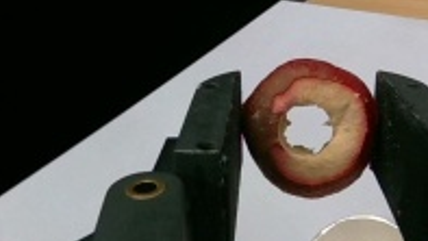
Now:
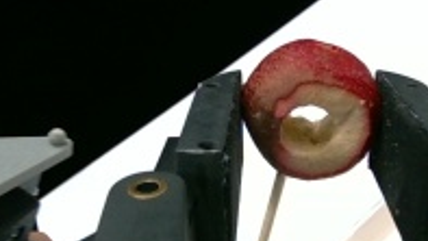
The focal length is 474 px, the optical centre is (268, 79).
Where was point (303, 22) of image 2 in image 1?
[215, 60]
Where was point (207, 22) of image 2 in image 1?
[119, 44]
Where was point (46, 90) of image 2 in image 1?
out of view
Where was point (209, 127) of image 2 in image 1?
on the gripper
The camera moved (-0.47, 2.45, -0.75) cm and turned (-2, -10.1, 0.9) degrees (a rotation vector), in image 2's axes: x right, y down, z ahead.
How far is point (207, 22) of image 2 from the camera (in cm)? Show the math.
Same point in image 1: (119, 44)
Lens distortion: small
With the camera's turn undone = (119, 44) rotated by (2, 10.1, -0.9) degrees = (206, 31)
Parallax in y = 31 - 22 = 9 px, too small to triangulate
Depth ~ 136.4 cm
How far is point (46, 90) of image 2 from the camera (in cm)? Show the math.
Same point in image 1: out of view, so can't triangulate
Depth ~ 120.1 cm
